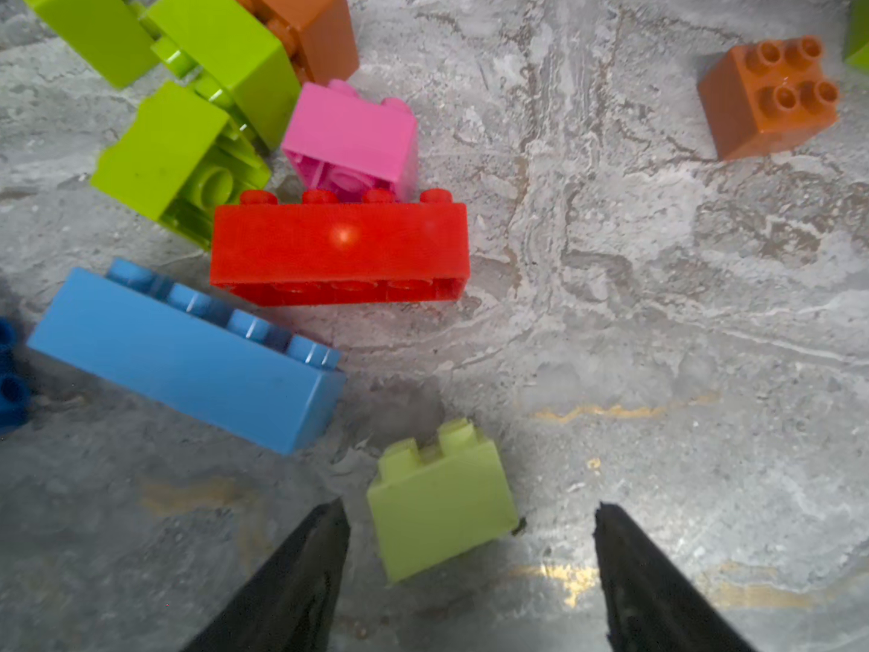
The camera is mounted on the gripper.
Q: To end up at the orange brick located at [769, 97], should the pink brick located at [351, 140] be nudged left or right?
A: right
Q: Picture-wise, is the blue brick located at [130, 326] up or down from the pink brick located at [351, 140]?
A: down
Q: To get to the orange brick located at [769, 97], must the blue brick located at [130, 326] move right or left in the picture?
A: right
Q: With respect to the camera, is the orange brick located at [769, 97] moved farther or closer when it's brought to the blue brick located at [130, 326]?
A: closer
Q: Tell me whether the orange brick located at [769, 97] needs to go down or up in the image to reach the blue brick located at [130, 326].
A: down
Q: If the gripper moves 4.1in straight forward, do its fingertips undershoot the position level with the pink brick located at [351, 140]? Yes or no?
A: no
